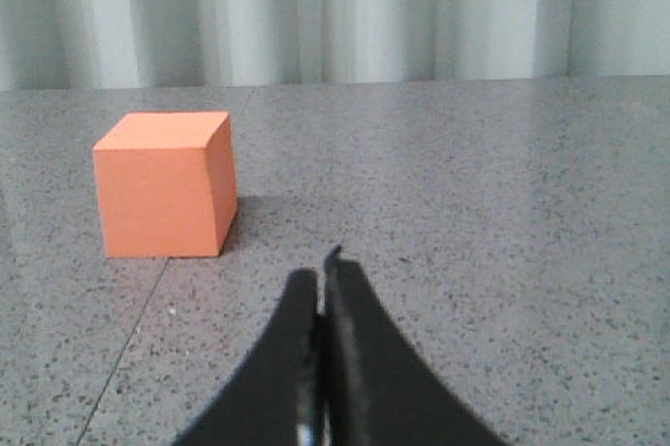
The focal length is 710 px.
Question: How far do I need to slide sideways to line up with the orange cube?
Answer: left by 8.1 cm

Question: In the approach direction, what's the distance between the fingertips and the orange cube?
Answer: about 23.3 cm

